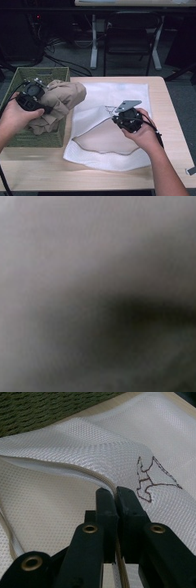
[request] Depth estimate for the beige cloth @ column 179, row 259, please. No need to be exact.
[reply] 5 centimetres
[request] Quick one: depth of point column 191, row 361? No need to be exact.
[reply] 6 centimetres
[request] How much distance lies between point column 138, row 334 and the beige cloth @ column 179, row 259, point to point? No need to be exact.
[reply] 1 centimetre
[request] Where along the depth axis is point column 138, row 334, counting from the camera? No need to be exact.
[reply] 6 centimetres
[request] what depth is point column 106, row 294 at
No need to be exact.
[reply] 5 centimetres
